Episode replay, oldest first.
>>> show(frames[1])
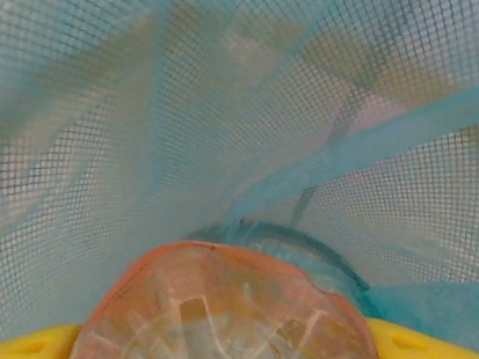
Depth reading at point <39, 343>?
3.1 in.
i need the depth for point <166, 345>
2.8 in.
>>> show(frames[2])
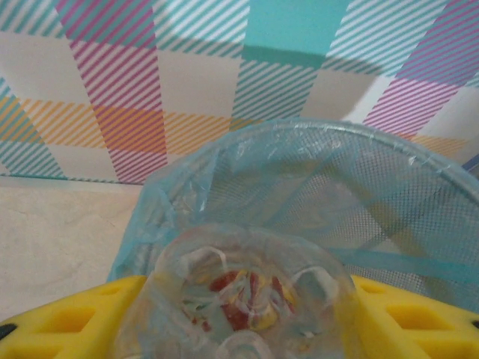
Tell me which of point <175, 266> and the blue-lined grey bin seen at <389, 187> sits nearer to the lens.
Point <175, 266>.
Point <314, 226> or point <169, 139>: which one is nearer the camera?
Point <314, 226>.
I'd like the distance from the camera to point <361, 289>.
3.1 in.
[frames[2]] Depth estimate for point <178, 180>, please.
7.2 in.
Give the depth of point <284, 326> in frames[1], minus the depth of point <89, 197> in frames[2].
-15.8 in.
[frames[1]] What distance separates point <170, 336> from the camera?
2.8 in.
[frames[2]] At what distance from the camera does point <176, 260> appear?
3.2 in.
